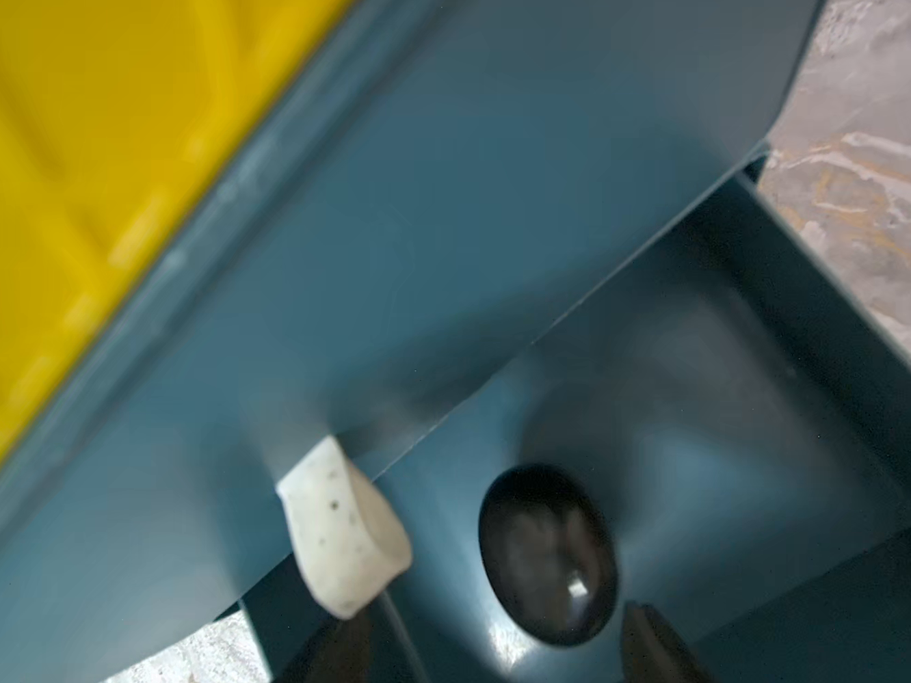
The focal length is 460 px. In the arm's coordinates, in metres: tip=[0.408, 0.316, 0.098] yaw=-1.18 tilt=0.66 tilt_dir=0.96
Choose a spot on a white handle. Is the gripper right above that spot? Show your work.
White handle: at (343, 535)
Spot straight below the gripper: (558, 562)
Error right in the picture ≈ -0.010 m
Error up in the picture ≈ 0.025 m
Picture right, in the arm's axes = (cos(yaw), sin(yaw)) = (cos(-1.18), sin(-1.18)) = (0.381, -0.925)
Picture up, in the arm's axes = (-sin(yaw), cos(yaw)) = (0.925, 0.381)
Move = error right * picture right + error up * picture up = -0.010 * (0.381, -0.925) + 0.025 * (0.925, 0.381) = (0.019, 0.019) m
Goal = tip + move = (0.408, 0.316) + (0.019, 0.019) = (0.427, 0.335) m
Distance to move = sqrt(0.019^2 + 0.019^2) = 0.027 m
Lined up (within 0.02 m)? 0.027 >= 0.02, so no
